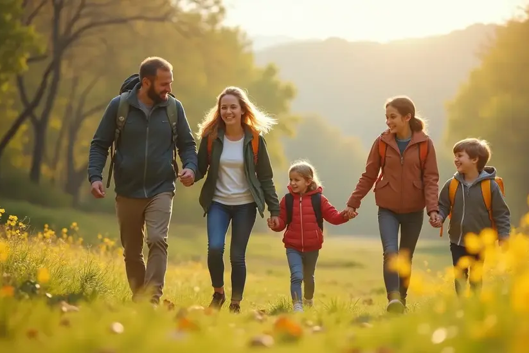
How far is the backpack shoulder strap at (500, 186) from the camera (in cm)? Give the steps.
Opposite edges: (495, 177), (504, 195)
Physical size ≈ 22.7 cm
Size in the image = √((504 − 495)² + (195 − 177)²) = 20 px
Focal length ≈ 660 px
Depth = focal length × physical size / size in the image = 660 × 22.7 / 20 = 749.1 cm
